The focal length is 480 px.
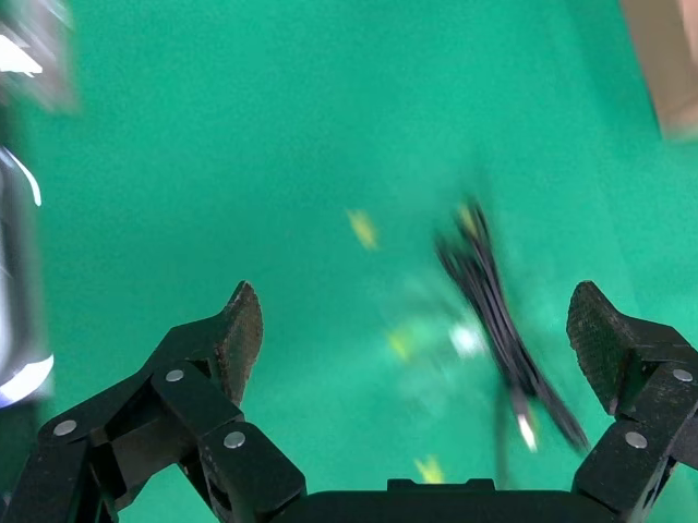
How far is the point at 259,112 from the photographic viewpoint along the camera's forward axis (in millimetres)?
270

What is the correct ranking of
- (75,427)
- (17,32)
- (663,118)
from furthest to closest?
(663,118), (17,32), (75,427)

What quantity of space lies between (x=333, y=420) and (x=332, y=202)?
0.384 ft

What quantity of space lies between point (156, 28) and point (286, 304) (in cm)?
16.8

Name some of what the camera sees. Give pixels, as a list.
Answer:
- mouse wire (494, 304)

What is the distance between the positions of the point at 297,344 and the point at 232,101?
0.138 meters

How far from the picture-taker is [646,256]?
11.69 inches

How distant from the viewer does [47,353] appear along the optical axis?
23.2 centimetres

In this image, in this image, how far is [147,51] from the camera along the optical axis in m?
0.265

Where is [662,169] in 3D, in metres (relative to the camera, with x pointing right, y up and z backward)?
(0.216, 0.064, -0.312)

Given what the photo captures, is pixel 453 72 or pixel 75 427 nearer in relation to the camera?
pixel 75 427

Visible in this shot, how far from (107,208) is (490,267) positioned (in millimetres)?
209

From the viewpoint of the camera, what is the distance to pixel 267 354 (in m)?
0.247

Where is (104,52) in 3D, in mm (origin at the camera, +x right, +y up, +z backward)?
(-129, 111, -261)

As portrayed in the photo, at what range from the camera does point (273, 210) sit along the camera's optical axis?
261mm

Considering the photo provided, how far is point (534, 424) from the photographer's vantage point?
0.264 metres

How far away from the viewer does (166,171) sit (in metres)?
0.255

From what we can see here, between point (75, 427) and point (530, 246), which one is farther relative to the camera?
point (530, 246)
